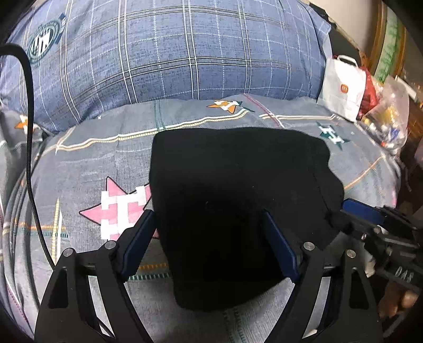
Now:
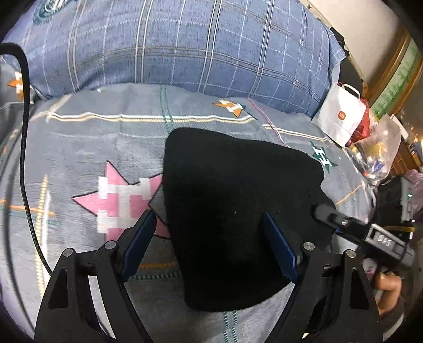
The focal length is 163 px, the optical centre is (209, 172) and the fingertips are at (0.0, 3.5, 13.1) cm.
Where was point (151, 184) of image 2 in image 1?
[146, 190]
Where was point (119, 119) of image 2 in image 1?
[117, 139]
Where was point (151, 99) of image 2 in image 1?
[146, 116]
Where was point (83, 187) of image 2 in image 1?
[88, 203]
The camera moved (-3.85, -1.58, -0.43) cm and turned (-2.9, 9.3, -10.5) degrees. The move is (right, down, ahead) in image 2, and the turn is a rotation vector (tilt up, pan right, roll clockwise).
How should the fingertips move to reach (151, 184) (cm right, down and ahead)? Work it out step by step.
In image 1: (146, 190)
Lens distortion: small
Corrected for the turn = (146, 190) rotated by (2.9, -9.3, 10.5) degrees = (112, 168)
Shift in x = 112 − 151 = -39 px
Pixels from centre = 112 − 209 = -97 px
Depth = (focal length × move right − pixels from centre × move ahead) / shift = (163 × (-3.85) − (-97) × (-0.43)) / (-39) = (-627.55 − 41.71) / (-39) = -669.26 / (-39) = 17.2 cm
Right of the camera ≈ -6.4 cm
Down from the camera ≈ 1.3 cm
From the fingertips = (right, down, depth) − fingertips = (-6.4, 1.3, 17.2) − (0.0, 3.5, 13.1) = (-6.4, -2.2, 4.1) cm
Between the fingers? no
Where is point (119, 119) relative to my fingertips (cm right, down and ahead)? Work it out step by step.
In image 1: (117, 139)
Lens distortion: large, but it has little effect on this depth
Corrected for the turn = (117, 139) rotated by (2.9, -9.3, 10.5) degrees = (86, 105)
Shift in x = 86 − 119 = -33 px
Pixels from centre = 86 − 209 = -123 px
Depth = (focal length × move right − pixels from centre × move ahead) / shift = (163 × (-3.85) − (-123) × (-0.43)) / (-33) = (-627.55 − 52.89) / (-33) = -680.44 / (-33) = 20.6 cm
Right of the camera ≈ -13.3 cm
Down from the camera ≈ -7.9 cm
From the fingertips = (right, down, depth) − fingertips = (-13.3, -7.9, 20.6) − (0.0, 3.5, 13.1) = (-13.3, -11.4, 7.5) cm
Between the fingers? no
